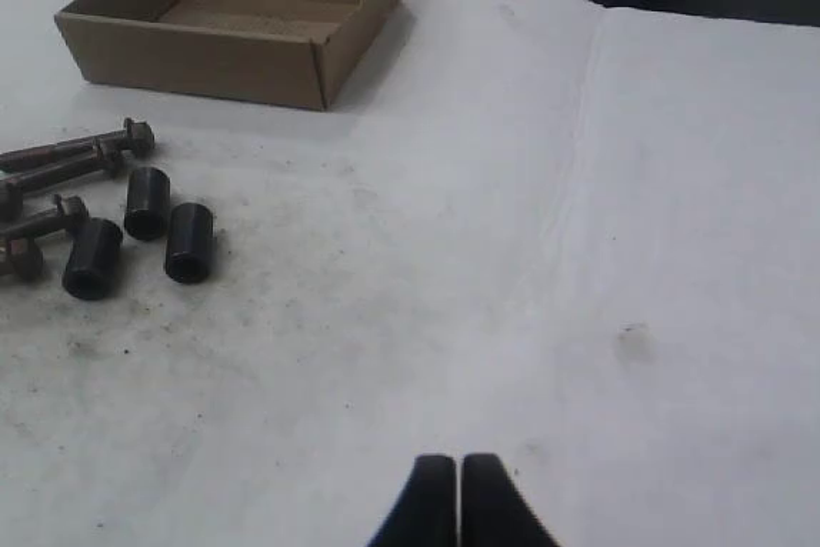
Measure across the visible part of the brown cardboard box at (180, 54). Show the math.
Physical size ≈ 16.2 cm
Edges: (73, 54), (362, 54)
Size in pixels = 362 - 73 = 289 px
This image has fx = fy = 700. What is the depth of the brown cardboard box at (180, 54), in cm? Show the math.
Distance = focal length * physical size / size in pixels = 700 * 16.2 / 289 = 39.2 cm
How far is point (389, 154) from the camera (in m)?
0.364
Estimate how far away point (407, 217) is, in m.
0.330
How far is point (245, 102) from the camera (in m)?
0.399
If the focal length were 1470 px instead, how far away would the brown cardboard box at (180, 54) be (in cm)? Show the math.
Distance = focal length * physical size / size in pixels = 1470 * 16.2 / 289 = 82.4 cm
